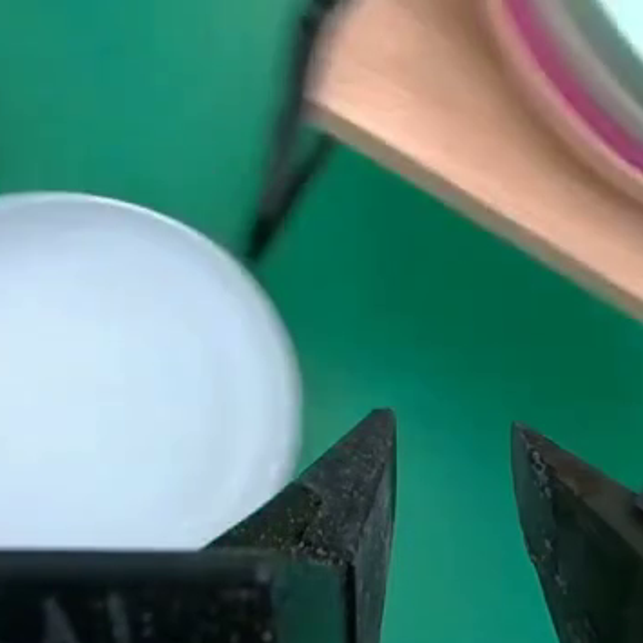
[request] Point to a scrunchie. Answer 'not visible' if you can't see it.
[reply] not visible
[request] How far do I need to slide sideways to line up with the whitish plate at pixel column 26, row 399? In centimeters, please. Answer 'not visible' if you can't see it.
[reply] 17.3 to the left
